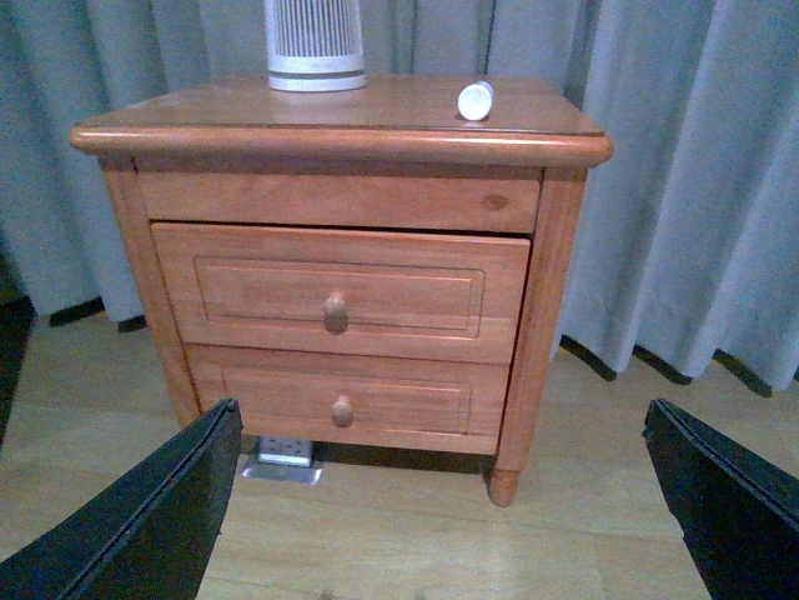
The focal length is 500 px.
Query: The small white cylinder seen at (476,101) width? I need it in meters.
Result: About 0.030 meters across.
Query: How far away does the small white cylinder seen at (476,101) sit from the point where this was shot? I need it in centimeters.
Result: 43.4 centimeters, roughly.
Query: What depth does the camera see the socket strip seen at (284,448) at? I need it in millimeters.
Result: It's 715 millimeters away.
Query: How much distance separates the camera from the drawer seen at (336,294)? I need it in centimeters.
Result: It's roughly 50.9 centimeters from the lens.
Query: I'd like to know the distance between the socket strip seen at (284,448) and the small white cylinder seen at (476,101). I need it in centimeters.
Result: The distance is about 53.0 centimeters.
